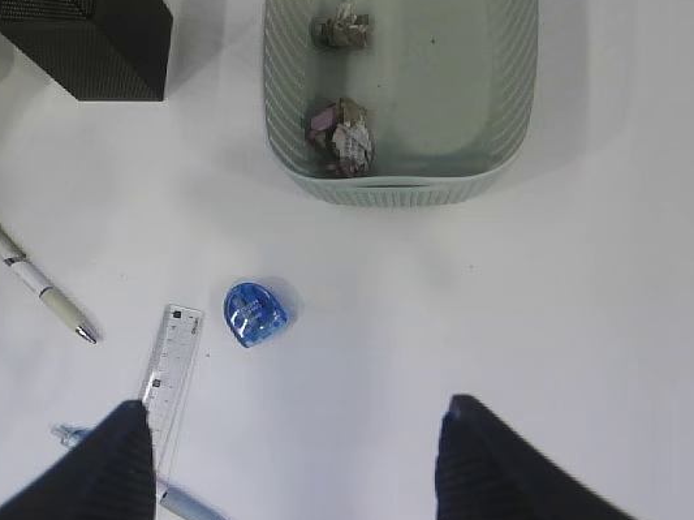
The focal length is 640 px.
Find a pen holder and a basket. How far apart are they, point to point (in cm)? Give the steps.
Pen holder: pixel (102, 44), depth ≈ 41.1 cm
Basket: pixel (443, 78), depth ≈ 44.7 cm
Gap across the image ≈ 22.7 cm
Depth gap = 44.7 - 41.1 = 3.6 cm
Straight-line distance = √(gap across the image² + depth gap²) = √(22.7² + 3.6²) = 23.0 cm
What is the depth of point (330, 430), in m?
0.421
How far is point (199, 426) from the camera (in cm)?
43.8
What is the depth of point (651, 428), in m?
0.387
